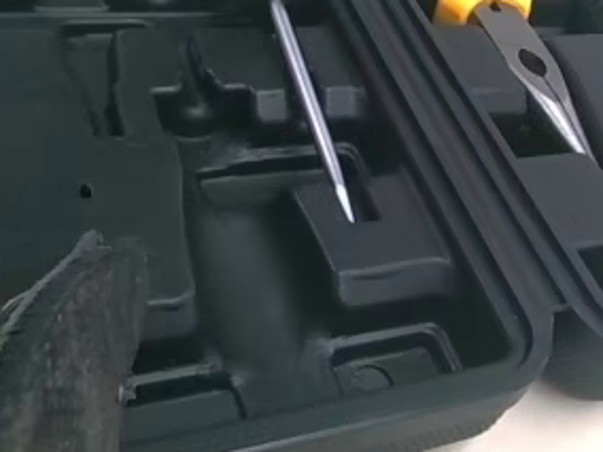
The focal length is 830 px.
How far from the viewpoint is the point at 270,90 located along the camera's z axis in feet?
0.695

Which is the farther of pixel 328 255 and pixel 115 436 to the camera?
pixel 328 255

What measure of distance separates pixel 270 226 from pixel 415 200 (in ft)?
0.114

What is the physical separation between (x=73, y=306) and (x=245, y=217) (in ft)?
0.379

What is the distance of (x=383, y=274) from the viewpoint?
18.1 cm

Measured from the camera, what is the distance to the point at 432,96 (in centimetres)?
21.7

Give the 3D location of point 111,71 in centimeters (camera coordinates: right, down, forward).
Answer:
(-4.7, -3.9, 21.1)

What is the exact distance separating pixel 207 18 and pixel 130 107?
5.2cm

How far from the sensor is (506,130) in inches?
8.98

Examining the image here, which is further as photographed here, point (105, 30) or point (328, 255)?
point (105, 30)

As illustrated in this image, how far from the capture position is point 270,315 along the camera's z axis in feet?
0.575

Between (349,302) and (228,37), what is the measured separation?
0.283 ft

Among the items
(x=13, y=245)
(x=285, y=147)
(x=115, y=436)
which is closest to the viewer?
(x=115, y=436)

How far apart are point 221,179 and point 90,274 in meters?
0.115

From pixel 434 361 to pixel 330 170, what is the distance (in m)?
0.052

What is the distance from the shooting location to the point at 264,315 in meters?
0.175

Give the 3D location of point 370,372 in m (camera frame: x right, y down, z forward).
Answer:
(0.014, 0.030, 0.172)

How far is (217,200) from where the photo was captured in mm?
194

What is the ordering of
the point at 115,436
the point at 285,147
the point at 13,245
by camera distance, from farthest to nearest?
the point at 285,147 > the point at 13,245 > the point at 115,436

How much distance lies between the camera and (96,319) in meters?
0.086

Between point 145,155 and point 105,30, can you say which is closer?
point 145,155

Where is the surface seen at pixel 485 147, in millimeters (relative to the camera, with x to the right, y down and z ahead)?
(46, -20, 204)

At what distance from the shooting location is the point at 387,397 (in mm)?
153
